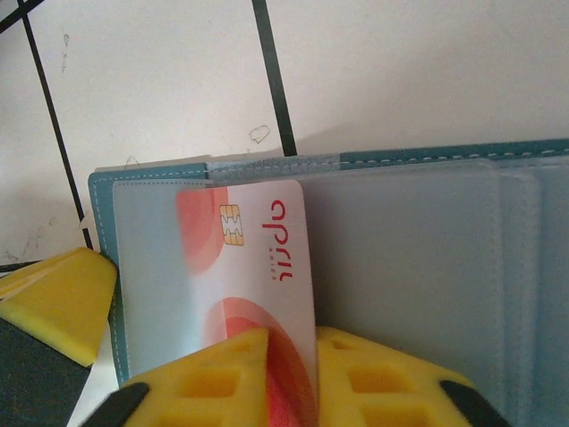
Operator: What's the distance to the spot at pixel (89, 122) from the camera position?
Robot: 13.2 cm
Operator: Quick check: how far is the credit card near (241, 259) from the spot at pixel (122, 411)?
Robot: 4.4 cm
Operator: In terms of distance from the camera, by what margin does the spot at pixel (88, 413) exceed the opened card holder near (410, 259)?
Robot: 9.8 cm
